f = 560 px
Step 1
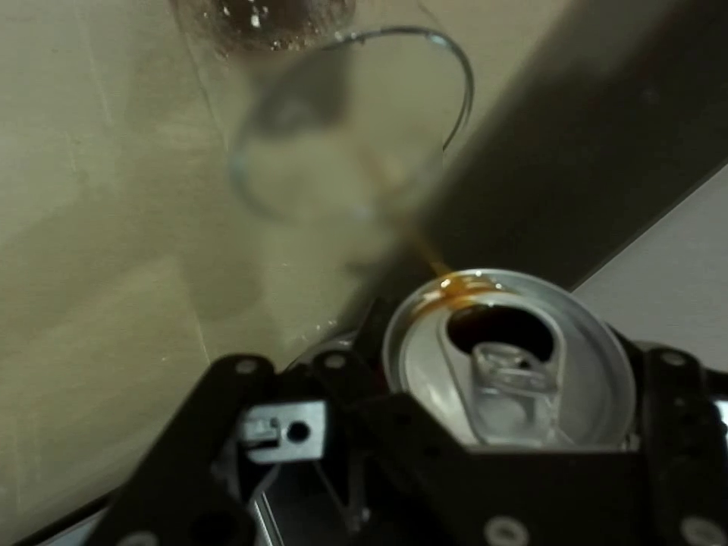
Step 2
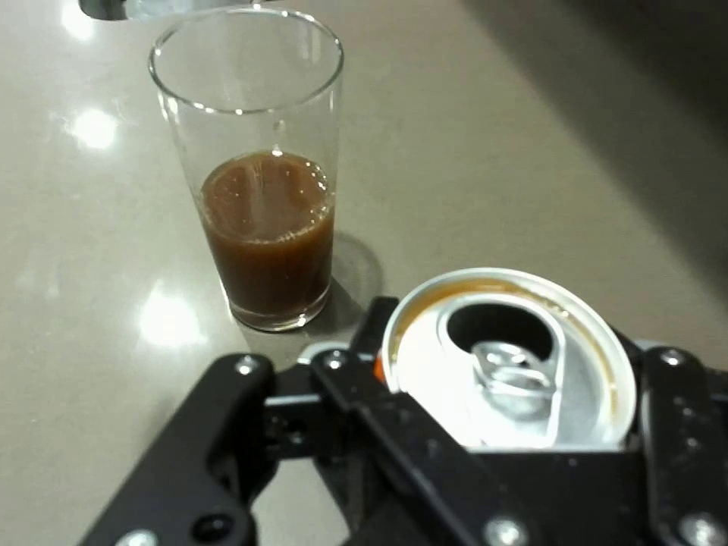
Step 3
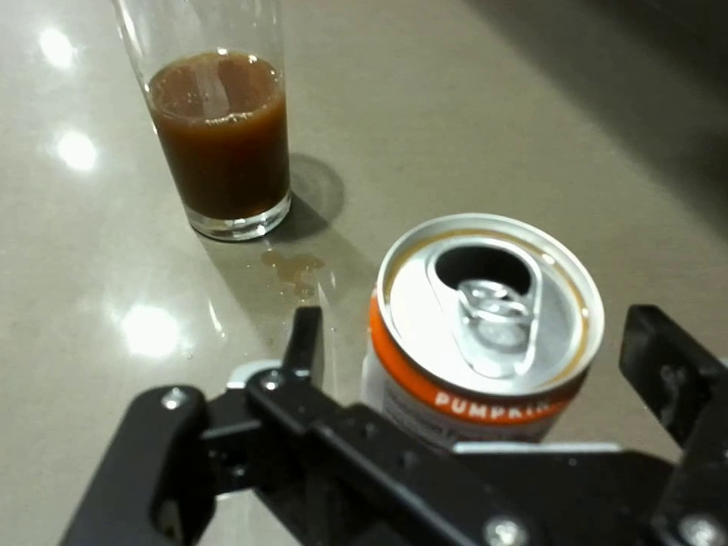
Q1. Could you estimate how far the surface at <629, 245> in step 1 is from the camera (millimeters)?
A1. Approx. 565 millimeters.

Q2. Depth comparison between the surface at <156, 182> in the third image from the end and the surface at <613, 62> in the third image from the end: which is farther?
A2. The surface at <613, 62> in the third image from the end.

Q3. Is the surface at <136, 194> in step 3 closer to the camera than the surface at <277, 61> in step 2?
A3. Nope.

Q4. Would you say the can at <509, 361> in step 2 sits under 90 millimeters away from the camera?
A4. Nope.

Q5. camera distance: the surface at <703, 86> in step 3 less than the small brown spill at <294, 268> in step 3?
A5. Nope.

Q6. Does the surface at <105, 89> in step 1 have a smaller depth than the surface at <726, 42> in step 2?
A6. Yep.

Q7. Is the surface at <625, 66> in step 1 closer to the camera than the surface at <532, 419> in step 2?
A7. Nope.

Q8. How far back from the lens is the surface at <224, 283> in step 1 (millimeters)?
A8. Approx. 495 millimeters.

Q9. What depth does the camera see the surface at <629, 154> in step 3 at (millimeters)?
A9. Approx. 380 millimeters.

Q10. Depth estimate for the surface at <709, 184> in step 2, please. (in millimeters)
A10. Approx. 415 millimeters.

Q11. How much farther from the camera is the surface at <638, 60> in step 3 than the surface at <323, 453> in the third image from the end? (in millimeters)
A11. 335 millimeters.

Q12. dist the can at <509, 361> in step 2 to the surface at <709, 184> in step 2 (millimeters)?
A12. Approx. 362 millimeters.

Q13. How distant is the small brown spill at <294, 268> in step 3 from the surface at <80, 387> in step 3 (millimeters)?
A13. Approx. 119 millimeters.

